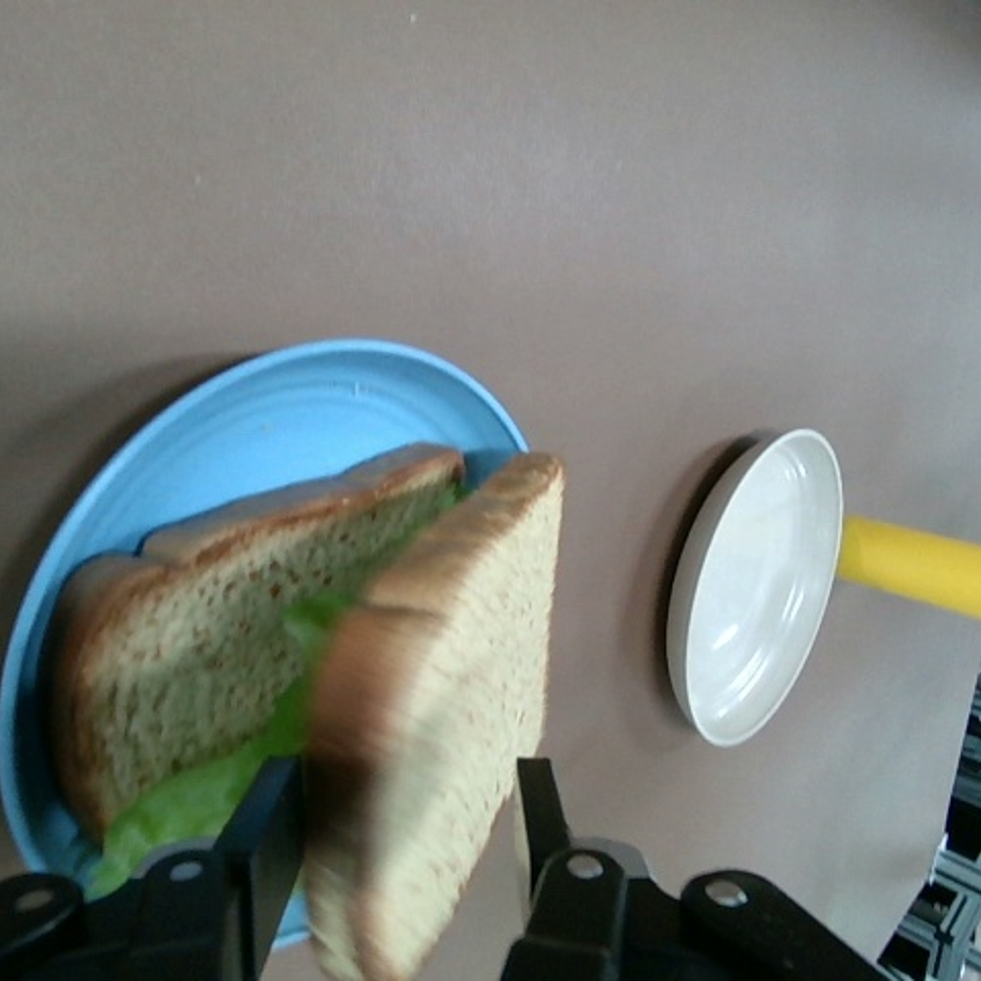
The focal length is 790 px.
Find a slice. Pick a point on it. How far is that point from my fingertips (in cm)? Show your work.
Where the fingertips would meet: pixel (408, 798), depth ≈ 16.4 cm
Slice: pixel (176, 655), depth ≈ 22.0 cm
Forward = object depth − fingertip depth = 22.0 − 16.4 = 5.6 cm
Right of the fingertips ≈ -6.8 cm
Down from the fingertips ≈ -1.9 cm
Total distance = √(forward² + right² + down²) = √(5.6² + (-6.8)² + (-1.9)²) = 9.0 cm
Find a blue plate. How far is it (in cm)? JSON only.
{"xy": [299, 413], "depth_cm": 24.7}
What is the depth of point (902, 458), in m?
0.69
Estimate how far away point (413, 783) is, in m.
0.17
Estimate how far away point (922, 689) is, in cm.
93.6
